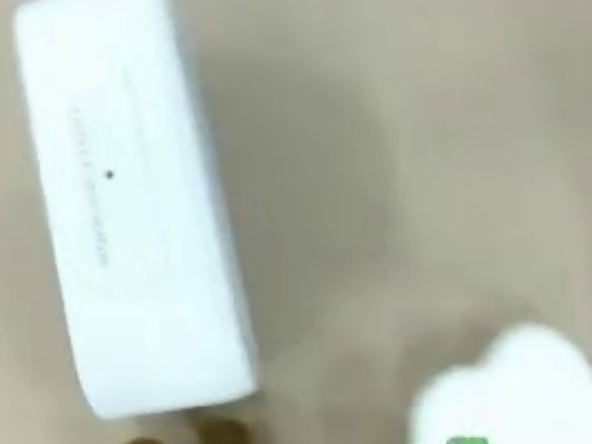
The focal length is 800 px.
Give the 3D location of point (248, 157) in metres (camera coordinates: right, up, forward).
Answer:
(-0.017, 0.024, 0.299)

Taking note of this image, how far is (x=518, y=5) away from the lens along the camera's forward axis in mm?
313

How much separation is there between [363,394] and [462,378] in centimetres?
4.2

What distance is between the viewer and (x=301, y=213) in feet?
0.971

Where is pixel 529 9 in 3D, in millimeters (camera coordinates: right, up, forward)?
(97, 86, 313)

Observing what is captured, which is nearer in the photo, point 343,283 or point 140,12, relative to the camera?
point 140,12

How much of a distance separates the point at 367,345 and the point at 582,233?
0.095 m

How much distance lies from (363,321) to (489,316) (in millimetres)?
48

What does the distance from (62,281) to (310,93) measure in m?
0.129

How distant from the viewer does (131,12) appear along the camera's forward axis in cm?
23.3

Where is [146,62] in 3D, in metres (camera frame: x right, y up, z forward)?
(-0.043, 0.047, 0.230)

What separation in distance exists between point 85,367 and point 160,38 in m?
0.099

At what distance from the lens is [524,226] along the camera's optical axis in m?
0.298

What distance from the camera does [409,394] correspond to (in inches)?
11.28

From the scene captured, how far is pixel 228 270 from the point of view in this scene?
0.227 m

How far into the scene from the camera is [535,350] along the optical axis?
10.06 inches

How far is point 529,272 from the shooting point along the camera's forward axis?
295 millimetres

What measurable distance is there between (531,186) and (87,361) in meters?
0.179

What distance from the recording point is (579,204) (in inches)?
11.80

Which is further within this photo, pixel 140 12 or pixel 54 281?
pixel 54 281
